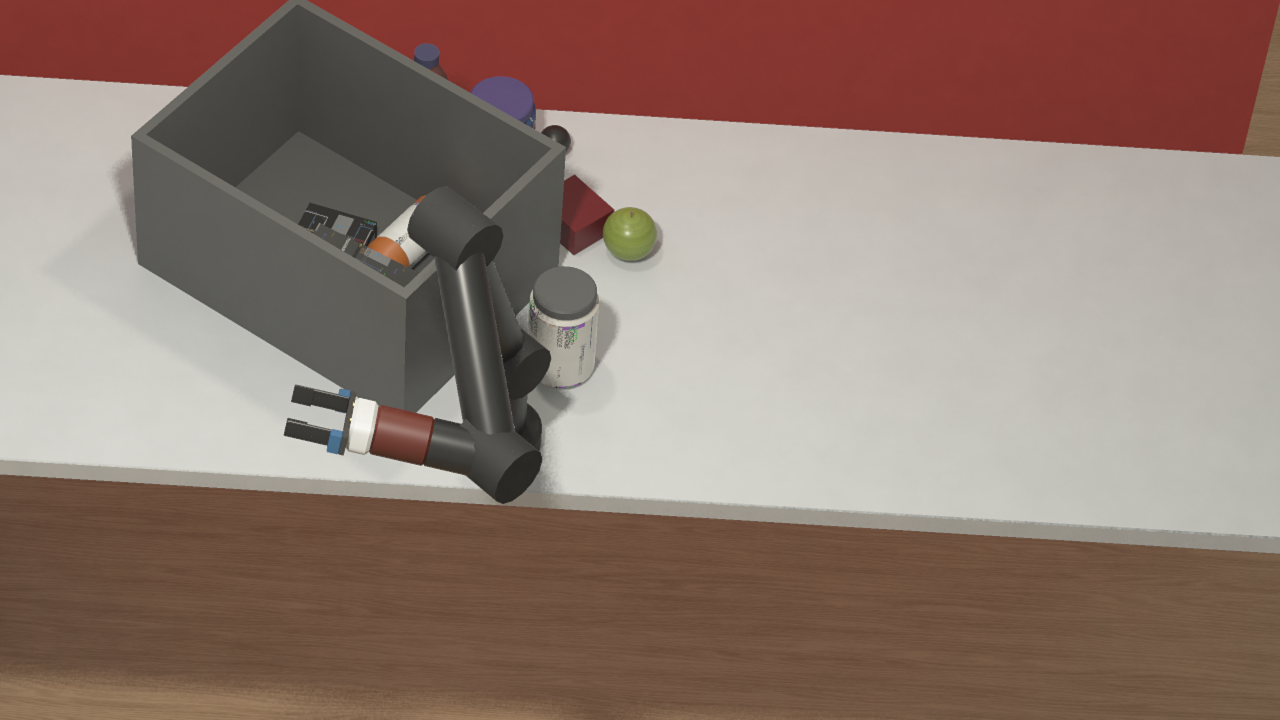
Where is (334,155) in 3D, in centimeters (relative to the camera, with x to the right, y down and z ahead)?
(-37.3, -25.0, 494.0)

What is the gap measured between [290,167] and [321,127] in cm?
6.2

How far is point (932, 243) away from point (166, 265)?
924 mm

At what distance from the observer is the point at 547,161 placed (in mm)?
4655

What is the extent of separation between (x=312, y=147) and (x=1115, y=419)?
1.034m

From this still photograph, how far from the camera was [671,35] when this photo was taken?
527.7 cm

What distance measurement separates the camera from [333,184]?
4909 mm

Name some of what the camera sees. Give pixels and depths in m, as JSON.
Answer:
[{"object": "block", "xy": [582, 215], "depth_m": 4.847}]

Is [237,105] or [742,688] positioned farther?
[742,688]

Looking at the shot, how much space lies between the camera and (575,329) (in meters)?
4.639

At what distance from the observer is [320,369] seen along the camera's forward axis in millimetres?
4707

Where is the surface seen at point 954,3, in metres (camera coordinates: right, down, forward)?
(0.406, -0.460, 5.217)

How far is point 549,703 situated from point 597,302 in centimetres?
88.2

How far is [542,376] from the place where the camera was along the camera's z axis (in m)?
4.556

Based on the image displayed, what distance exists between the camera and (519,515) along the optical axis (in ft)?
18.267

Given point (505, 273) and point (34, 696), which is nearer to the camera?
point (505, 273)

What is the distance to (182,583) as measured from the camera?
17.906ft
